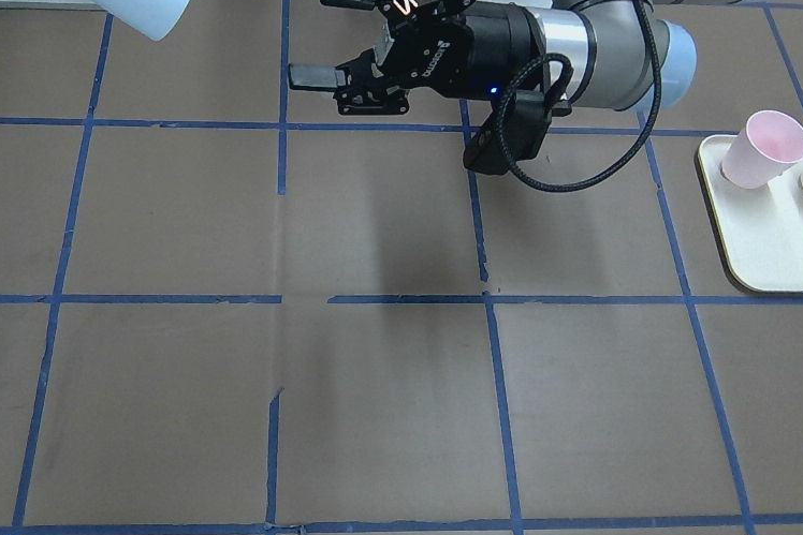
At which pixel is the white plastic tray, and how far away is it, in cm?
(776, 239), 91.7 cm
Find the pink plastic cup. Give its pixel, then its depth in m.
(770, 142), 0.939 m
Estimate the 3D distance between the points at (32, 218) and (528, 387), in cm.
60.5
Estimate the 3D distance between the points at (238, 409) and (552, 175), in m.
0.48
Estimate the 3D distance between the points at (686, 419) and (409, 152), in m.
0.44
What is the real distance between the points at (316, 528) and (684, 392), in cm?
42.6
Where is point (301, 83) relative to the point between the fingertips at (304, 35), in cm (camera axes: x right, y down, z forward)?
-0.4, 2.9, 3.4
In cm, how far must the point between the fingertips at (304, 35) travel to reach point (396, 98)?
10.8
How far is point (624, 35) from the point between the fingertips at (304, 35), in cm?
25.1
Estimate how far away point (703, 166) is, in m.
0.96
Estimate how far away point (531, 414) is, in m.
0.80
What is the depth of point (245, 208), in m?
0.91
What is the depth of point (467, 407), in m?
0.80
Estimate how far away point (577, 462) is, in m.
0.78
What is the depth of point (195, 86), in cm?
99.2
